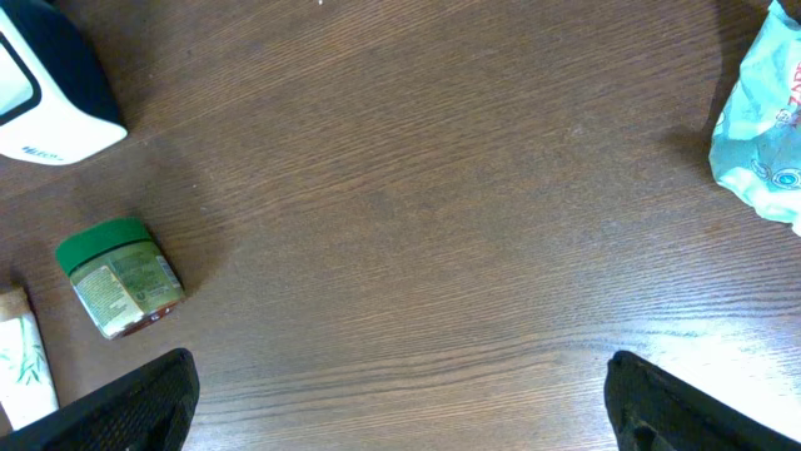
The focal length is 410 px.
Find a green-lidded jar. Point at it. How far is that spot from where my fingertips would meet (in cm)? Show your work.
Where the fingertips would meet: pixel (396, 373), depth: about 9.5 cm
Green-lidded jar: pixel (127, 286), depth: about 31.7 cm
Ahead = object depth - fingertip depth = 31.7 - 9.5 = 22.2 cm
Right of the fingertips: about -21.2 cm
Down from the fingertips: about 1.4 cm
Total distance = sqrt(ahead^2 + right^2 + down^2) = sqrt(22.2^2 + (-21.2)^2 + 1.4^2) = 30.7 cm
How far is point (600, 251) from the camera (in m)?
0.293
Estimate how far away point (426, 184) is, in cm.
31.4
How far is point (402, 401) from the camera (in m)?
0.340
